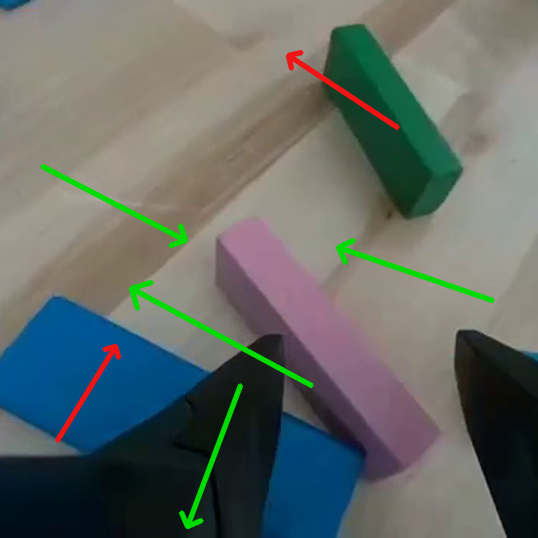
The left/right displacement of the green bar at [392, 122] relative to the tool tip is 1.4 cm to the right.
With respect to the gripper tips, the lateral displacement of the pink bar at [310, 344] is 1.3 cm to the left.
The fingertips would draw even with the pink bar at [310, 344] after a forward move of 0.7 cm.
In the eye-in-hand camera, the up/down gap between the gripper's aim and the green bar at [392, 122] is 4.5 cm up.
